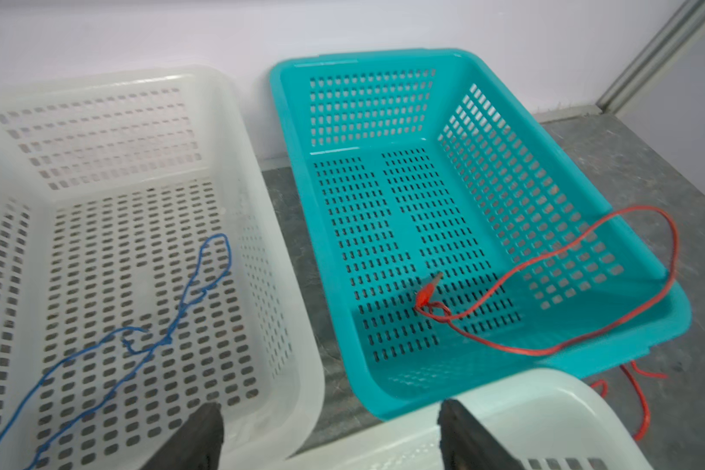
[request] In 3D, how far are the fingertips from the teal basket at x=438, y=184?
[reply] Approx. 36.6 cm.
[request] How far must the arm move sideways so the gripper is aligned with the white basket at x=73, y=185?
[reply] Left: 28.2 cm.
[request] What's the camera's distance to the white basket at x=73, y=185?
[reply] Approx. 33.1 cm.
